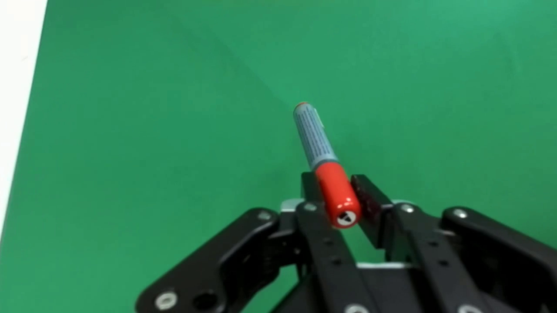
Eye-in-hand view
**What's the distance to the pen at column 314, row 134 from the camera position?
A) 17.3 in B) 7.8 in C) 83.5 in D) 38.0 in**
B) 7.8 in

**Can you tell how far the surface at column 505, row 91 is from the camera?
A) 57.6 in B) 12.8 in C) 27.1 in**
B) 12.8 in

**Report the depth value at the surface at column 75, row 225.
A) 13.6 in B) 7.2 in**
A) 13.6 in

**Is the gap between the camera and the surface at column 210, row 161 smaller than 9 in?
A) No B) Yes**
A) No

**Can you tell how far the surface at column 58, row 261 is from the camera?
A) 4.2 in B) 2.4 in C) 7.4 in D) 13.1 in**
D) 13.1 in

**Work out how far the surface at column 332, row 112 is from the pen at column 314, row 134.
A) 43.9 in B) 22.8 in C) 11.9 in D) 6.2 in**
D) 6.2 in

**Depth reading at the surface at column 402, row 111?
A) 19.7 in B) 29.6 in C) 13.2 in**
C) 13.2 in

